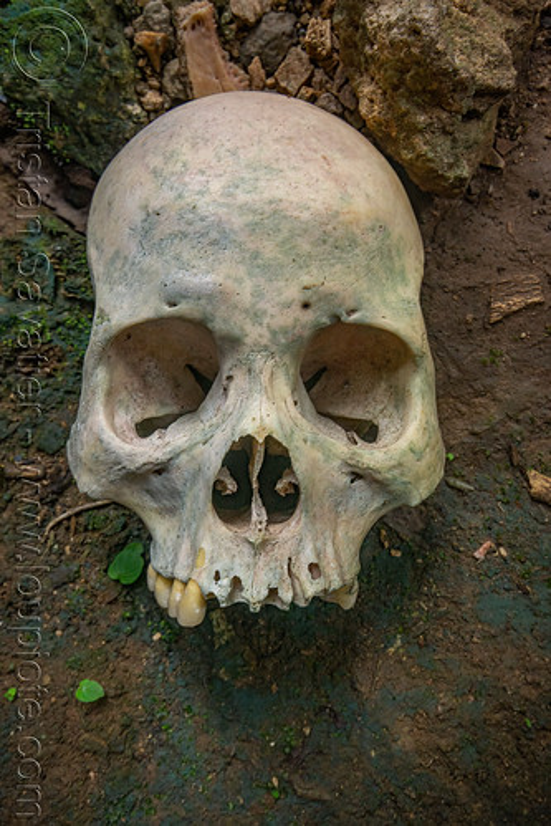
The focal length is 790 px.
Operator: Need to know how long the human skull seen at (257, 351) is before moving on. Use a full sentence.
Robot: Physically, the human skull seen at (257, 351) is about 175 mm in length.
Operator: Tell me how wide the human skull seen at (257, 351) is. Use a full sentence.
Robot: The true width of the human skull seen at (257, 351) is 114 mm.
